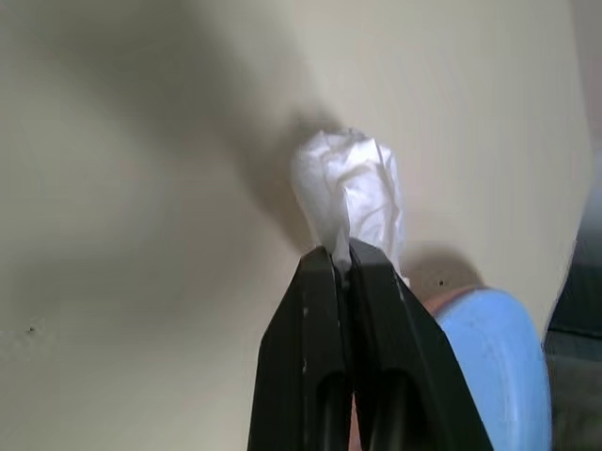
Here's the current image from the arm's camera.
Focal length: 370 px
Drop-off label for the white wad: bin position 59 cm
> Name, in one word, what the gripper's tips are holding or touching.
Tissue
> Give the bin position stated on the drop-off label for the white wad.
The label gives the bin position as 59 cm.
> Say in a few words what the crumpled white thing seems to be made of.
Thin paper or tissue
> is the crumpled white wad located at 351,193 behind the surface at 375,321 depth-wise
yes
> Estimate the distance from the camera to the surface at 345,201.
It's about 4.2 inches away.
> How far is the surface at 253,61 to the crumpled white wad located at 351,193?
Best guess: 2.8 inches.
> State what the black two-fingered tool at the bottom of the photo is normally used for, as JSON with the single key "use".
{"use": "gripping and picking up objects"}
